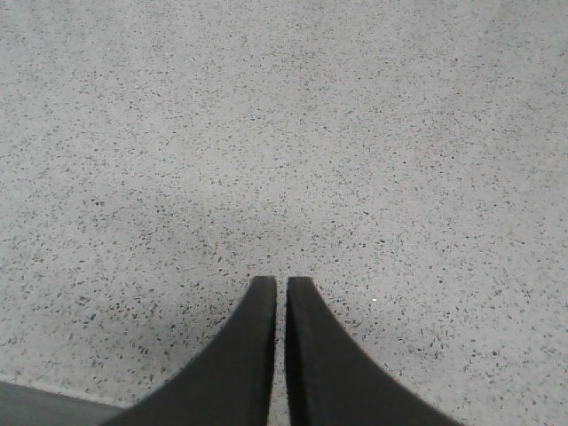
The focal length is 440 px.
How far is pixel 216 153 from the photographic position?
1.108 feet

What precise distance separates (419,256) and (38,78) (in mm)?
335

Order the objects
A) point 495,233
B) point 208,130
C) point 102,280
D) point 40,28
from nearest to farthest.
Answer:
point 102,280 → point 495,233 → point 208,130 → point 40,28

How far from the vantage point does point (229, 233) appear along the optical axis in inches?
11.81

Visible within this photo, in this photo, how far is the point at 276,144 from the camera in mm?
346

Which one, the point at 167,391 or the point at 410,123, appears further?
the point at 410,123

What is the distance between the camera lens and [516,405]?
25.3cm

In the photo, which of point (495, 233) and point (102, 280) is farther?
point (495, 233)

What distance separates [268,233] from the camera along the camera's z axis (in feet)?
0.99

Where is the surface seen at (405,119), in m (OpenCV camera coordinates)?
(0.105, -0.070, 0.370)

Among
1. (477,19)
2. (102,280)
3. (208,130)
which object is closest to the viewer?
(102,280)

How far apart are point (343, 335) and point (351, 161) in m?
0.27

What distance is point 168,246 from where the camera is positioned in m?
0.29

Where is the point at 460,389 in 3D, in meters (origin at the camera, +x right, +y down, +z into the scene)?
(0.104, 0.108, 0.256)

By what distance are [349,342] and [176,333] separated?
0.20 meters

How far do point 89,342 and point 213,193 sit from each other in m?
0.12

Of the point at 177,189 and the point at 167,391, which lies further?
the point at 177,189

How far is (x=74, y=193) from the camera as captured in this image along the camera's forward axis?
1.017 ft

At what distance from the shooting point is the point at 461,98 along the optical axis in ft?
1.27

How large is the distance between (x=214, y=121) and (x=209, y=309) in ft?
0.52

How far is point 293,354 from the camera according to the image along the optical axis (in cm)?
8.6

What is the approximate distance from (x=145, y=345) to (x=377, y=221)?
0.17 m

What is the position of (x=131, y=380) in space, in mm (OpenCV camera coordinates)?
(-84, 100, 247)
